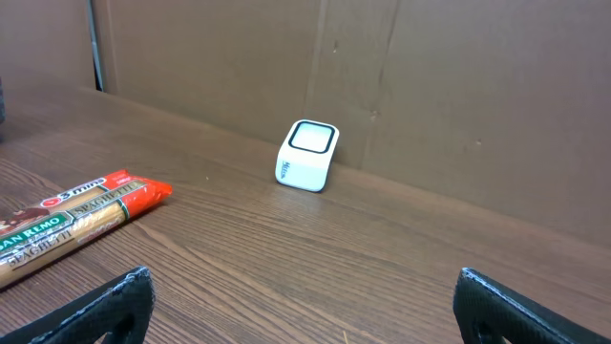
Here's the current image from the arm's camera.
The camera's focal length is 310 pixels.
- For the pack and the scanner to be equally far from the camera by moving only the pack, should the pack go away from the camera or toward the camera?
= away from the camera
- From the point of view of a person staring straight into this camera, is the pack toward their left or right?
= right
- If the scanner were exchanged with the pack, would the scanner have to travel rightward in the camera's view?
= no
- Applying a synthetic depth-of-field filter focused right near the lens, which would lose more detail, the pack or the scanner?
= the scanner
